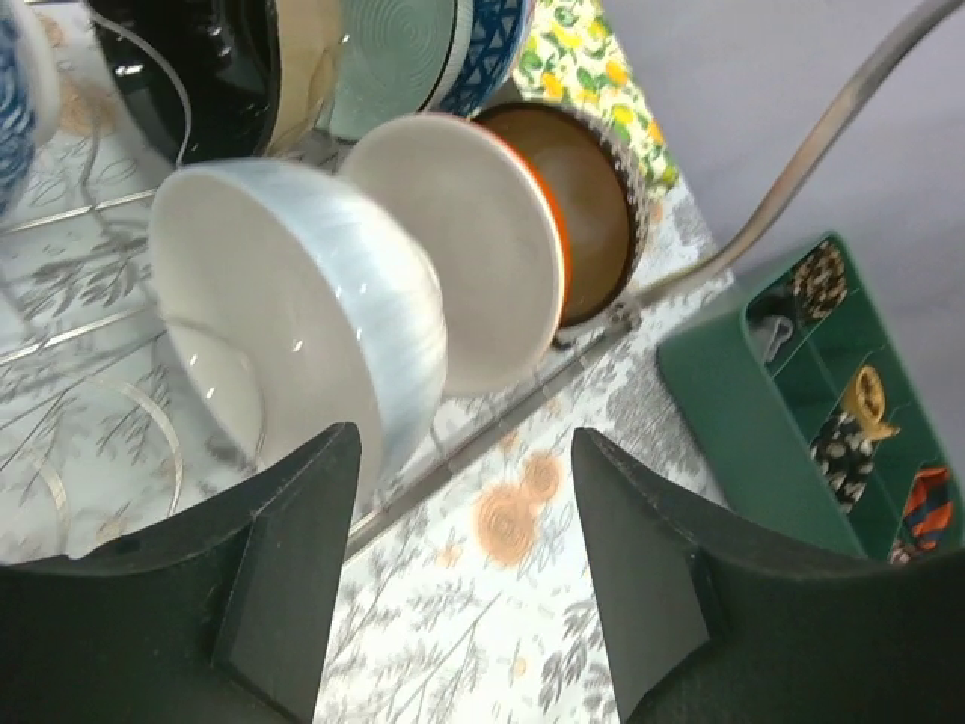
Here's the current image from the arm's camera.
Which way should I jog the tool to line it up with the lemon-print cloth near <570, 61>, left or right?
Easy: right.
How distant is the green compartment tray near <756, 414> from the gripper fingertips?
Looks like 33.1 cm.
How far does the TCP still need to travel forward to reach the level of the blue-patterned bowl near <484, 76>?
19.3 cm from the fingertips.
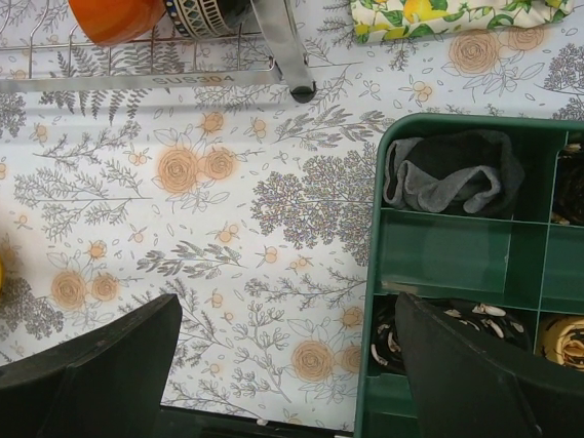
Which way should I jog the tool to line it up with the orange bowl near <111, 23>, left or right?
Easy: left.
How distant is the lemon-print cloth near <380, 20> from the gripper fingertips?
Looks like 27.5 cm.
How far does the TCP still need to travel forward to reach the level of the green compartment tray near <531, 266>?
9.7 cm from the fingertips.
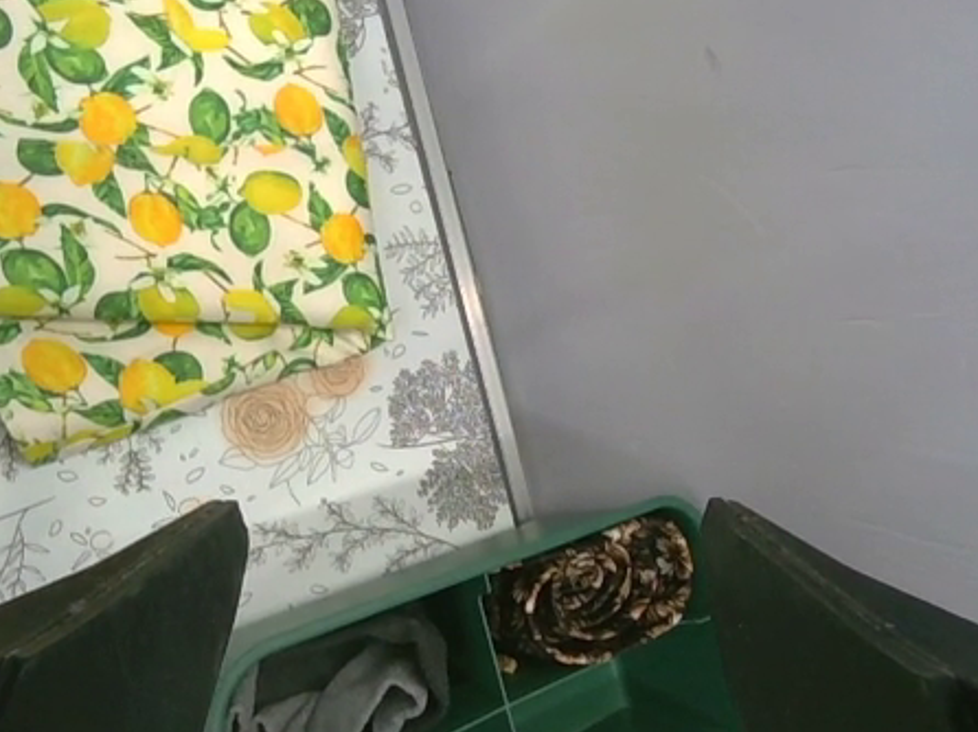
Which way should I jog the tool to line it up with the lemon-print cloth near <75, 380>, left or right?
Easy: left.
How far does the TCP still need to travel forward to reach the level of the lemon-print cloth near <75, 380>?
13.1 cm from the fingertips.
